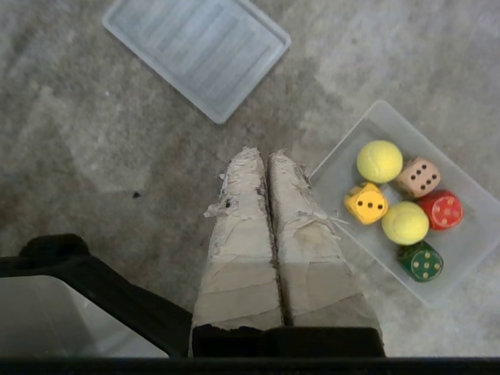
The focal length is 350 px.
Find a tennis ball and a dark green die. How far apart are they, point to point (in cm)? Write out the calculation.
Tennis ball: at (380, 158), depth ~ 50.0 cm
Dark green die: at (421, 261), depth ~ 51.0 cm
Gap in the image plane ~ 16.4 cm
Depth gap = 51.0 - 50.0 = 1.0 cm
Distance = sqrt(gap in the image plane**2 + depth gap**2) = sqrt(16.4**2 + 1.0**2) = 16.4 cm
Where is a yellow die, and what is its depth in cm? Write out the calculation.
Pixel: (364, 200)
Edge pixels: (352, 188), (381, 217)
Size in pixels = sqrt((381 - 352)**2 + (217 - 188)**2) = 41 px
True size ~ 5.9 cm
Distance from the camera = focal length * true size / size in pixels = 350 * 5.9 / 41 = 50.4 cm
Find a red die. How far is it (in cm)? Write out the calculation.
Pixel: (440, 203)
Edge pixels: (432, 191), (451, 227)
Size in pixels = sqrt((451 - 432)**2 + (227 - 191)**2) = 41 px
True size ~ 5.8 cm
Distance from the camera = focal length * true size / size in pixels = 350 * 5.8 / 41 = 49.5 cm
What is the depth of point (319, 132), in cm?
56.2
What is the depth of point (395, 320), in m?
0.569
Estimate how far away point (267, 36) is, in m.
0.557
